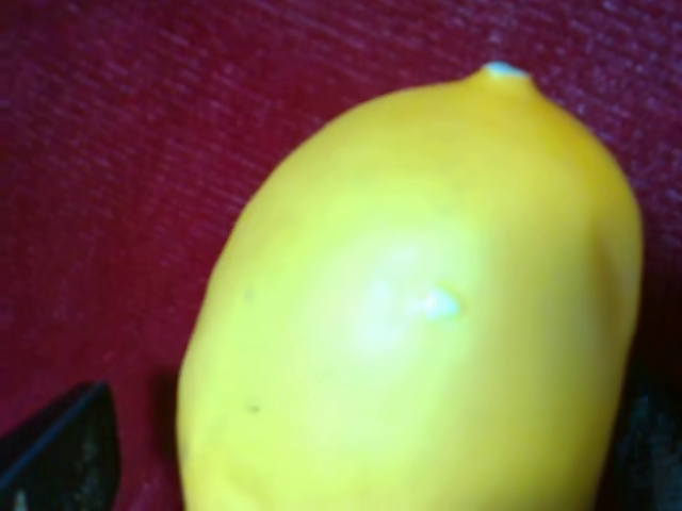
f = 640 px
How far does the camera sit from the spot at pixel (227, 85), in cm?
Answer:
11.2 cm.
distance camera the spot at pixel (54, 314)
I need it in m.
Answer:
The camera is 0.131 m from the spot at pixel (54, 314).
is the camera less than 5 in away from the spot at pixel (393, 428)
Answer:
Yes
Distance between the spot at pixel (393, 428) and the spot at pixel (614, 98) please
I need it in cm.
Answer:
Looks like 7.4 cm.
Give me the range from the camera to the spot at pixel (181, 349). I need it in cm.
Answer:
13.1 cm or so.
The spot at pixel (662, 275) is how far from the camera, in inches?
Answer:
I'd estimate 4.5 in.
